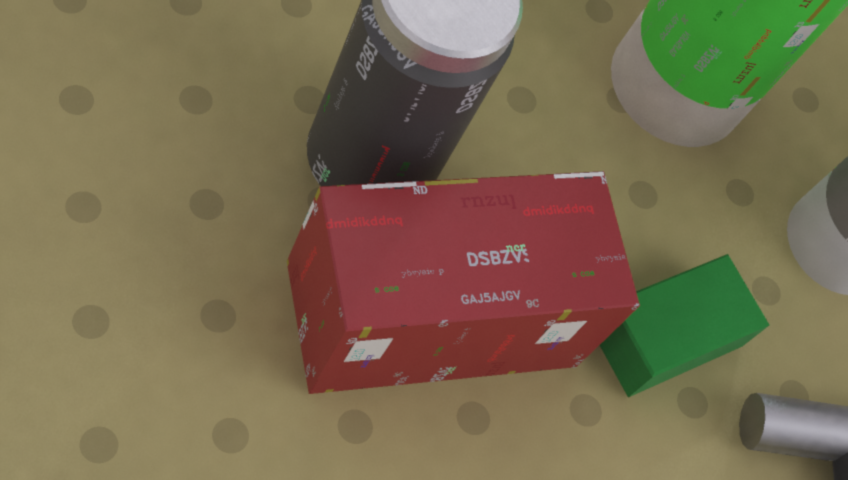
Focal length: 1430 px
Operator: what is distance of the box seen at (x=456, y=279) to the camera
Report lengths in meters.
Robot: 0.59 m
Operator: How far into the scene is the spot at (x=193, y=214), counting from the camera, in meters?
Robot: 0.66 m
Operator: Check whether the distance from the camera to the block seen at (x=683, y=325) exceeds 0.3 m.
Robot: yep
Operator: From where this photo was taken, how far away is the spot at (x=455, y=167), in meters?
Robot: 0.70 m
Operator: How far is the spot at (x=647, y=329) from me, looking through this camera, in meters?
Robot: 0.66 m
